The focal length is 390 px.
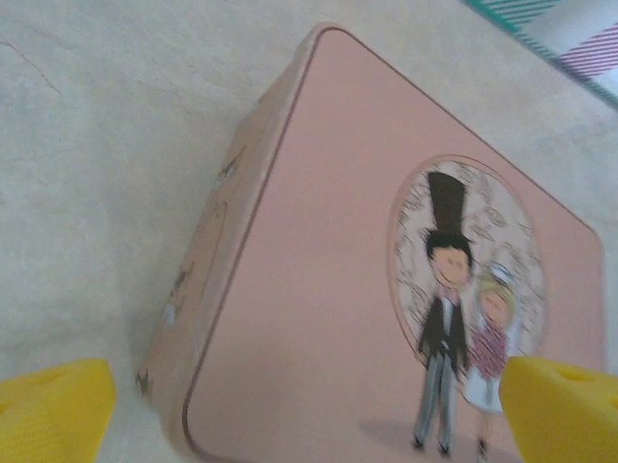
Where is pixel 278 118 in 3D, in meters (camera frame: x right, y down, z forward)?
(-0.012, -0.043, 0.147)

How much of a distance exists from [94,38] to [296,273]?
0.553ft

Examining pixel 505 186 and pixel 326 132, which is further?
pixel 505 186

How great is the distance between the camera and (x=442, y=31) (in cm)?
36.8

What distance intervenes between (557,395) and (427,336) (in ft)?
0.289

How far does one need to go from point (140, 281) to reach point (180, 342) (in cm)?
7.0

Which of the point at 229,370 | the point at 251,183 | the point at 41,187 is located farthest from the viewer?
the point at 41,187

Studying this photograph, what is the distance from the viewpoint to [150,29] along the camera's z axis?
21.4cm

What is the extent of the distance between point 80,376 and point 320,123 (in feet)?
0.384

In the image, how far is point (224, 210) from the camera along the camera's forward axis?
0.156 metres

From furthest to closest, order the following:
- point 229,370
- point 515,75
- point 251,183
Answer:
point 515,75 → point 251,183 → point 229,370

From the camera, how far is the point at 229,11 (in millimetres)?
244

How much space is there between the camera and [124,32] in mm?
206

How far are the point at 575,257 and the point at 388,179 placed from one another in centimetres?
15.5

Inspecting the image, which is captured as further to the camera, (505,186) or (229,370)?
(505,186)

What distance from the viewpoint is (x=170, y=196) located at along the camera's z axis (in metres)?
0.202

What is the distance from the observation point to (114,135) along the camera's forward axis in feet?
0.633

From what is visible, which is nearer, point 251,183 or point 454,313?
point 251,183

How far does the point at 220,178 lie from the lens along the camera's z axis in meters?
0.206

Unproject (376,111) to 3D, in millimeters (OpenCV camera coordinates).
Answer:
(30, -53, 172)

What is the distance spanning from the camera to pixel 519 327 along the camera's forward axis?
0.196 meters

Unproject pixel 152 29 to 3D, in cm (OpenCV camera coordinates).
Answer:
(-8.8, -11.4, 21.4)

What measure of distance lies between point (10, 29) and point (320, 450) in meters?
0.226
